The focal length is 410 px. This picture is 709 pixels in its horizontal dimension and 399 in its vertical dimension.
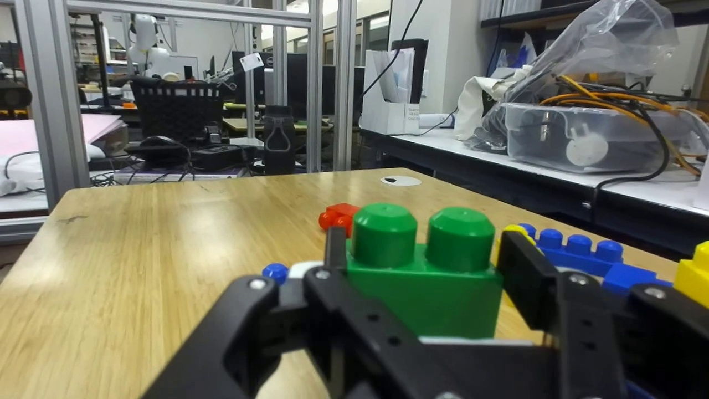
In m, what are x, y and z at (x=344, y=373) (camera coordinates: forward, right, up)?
(0.102, -0.003, -0.043)

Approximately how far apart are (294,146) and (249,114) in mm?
1318

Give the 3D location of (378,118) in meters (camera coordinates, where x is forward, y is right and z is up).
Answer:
(1.518, 0.091, 0.308)

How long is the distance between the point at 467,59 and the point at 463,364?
193.4cm

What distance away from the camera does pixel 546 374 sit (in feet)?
0.286

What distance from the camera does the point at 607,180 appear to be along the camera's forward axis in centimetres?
79.3

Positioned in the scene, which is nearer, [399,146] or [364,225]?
[364,225]

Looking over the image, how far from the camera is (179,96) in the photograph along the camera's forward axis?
1.716 meters

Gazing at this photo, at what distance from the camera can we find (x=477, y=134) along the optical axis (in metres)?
1.201

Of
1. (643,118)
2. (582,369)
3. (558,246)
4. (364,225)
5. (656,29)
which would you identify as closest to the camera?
(582,369)

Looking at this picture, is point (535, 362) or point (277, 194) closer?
point (535, 362)

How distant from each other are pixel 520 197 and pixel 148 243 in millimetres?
761

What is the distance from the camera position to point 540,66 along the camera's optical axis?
101.1cm

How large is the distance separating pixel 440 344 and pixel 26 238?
3.367 feet

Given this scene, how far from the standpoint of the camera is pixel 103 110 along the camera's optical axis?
232.2 centimetres

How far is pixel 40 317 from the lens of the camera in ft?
1.209

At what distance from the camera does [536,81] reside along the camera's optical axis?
3.356ft

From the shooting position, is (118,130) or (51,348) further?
(118,130)

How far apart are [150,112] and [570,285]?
6.100 feet

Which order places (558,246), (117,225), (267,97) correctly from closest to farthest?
(558,246)
(117,225)
(267,97)

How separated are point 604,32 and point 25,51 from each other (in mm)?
1169

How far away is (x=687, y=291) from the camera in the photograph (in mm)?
329

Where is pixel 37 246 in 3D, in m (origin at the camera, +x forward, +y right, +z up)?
(0.520, -0.405, -0.058)
